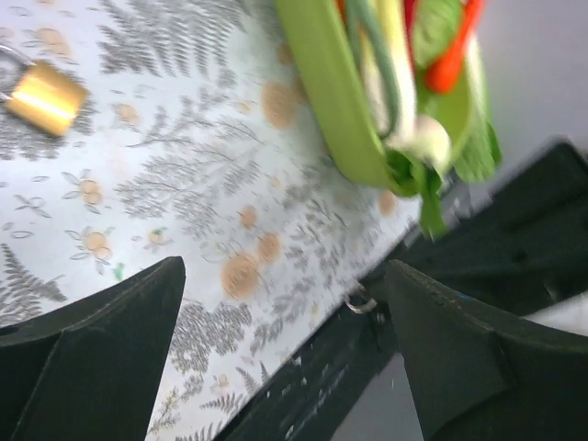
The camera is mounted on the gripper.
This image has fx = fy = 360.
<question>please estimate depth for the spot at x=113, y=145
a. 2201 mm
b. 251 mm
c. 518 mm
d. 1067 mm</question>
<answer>b. 251 mm</answer>
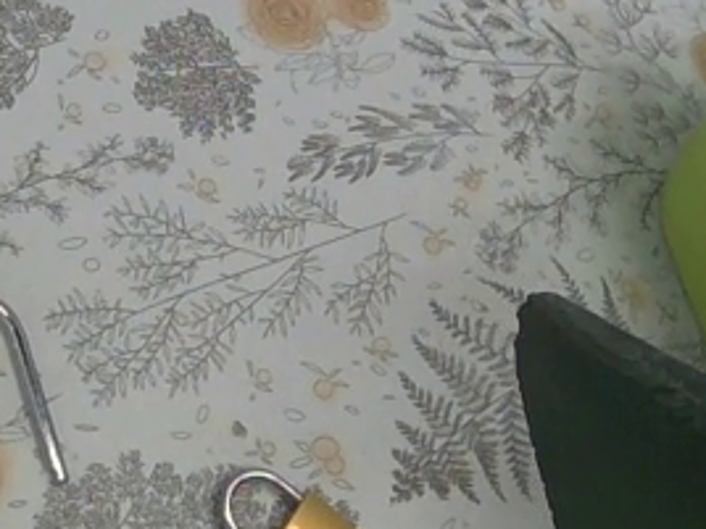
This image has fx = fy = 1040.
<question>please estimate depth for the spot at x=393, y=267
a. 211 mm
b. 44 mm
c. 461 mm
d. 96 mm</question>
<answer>c. 461 mm</answer>
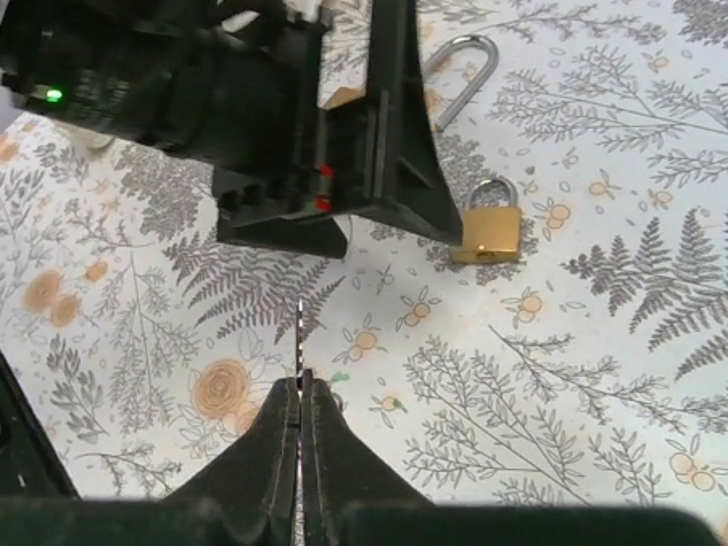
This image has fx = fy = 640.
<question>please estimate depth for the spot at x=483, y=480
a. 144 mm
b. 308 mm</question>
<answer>b. 308 mm</answer>
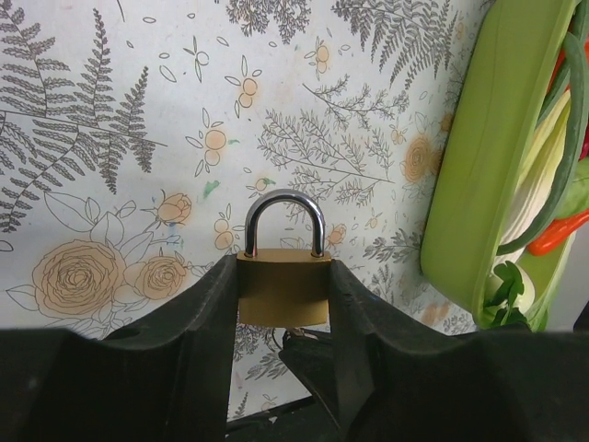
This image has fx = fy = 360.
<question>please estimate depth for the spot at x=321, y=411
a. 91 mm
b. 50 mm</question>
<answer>a. 91 mm</answer>
